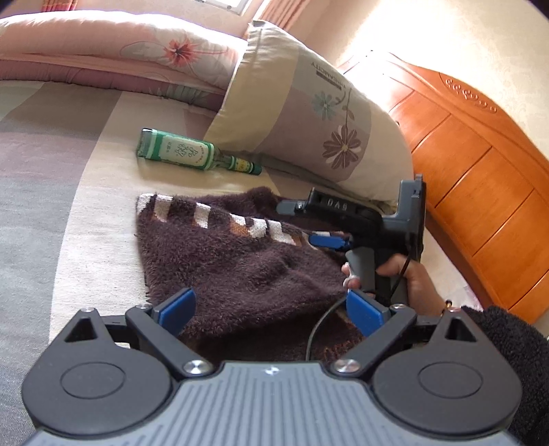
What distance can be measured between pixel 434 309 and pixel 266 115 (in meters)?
0.45

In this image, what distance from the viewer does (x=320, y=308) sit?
0.30m

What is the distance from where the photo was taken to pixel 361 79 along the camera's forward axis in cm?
134.8

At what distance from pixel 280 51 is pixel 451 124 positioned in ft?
3.00

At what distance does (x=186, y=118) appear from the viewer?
0.56m

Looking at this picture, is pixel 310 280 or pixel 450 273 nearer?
pixel 310 280

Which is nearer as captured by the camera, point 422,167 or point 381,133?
point 381,133

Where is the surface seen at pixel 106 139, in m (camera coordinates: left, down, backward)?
(0.291, -0.161, -0.362)

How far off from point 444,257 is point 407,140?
59.6 centimetres

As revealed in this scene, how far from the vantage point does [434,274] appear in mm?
629

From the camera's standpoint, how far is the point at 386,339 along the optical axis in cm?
7.4

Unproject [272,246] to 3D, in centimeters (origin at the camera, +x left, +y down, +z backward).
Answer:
(-0.1, 2.1, -34.5)

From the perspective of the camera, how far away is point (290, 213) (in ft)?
0.99

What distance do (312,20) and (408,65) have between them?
4.549 feet

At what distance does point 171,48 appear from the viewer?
46.0 centimetres

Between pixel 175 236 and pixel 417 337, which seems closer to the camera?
pixel 417 337

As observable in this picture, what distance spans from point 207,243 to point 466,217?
983mm

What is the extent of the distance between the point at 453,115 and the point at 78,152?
1.37 meters

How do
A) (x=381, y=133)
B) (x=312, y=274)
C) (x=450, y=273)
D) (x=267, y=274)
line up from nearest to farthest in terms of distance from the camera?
1. (x=267, y=274)
2. (x=312, y=274)
3. (x=381, y=133)
4. (x=450, y=273)

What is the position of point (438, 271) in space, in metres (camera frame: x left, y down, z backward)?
(-0.516, 0.124, -0.659)

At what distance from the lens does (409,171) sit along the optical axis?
2.313 ft

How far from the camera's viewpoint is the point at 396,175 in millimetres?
668

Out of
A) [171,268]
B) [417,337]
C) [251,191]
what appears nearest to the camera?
[417,337]
